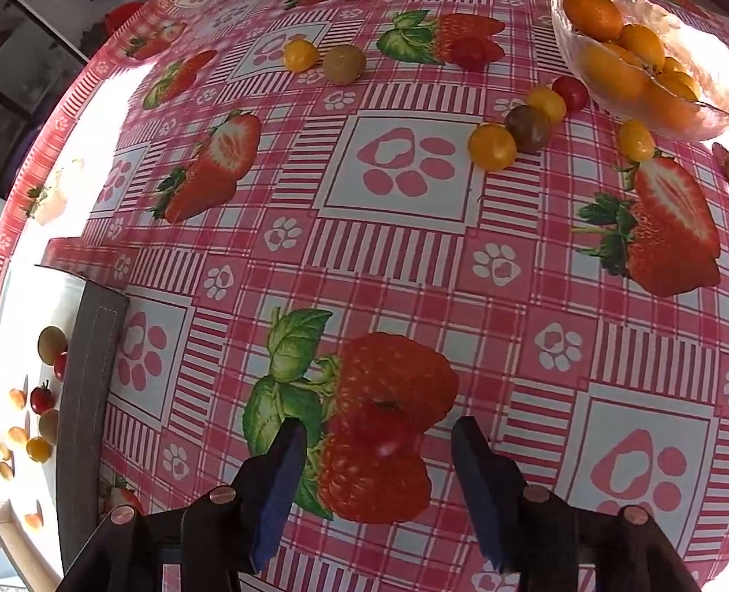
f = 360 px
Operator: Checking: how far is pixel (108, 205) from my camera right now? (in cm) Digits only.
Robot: 23.3
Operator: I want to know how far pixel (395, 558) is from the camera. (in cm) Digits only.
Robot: 11.0
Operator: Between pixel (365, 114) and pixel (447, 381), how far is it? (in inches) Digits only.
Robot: 5.8
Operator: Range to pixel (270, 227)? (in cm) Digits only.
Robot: 17.1
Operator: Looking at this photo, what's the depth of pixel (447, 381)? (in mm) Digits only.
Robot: 127
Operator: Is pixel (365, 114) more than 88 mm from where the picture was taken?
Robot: yes
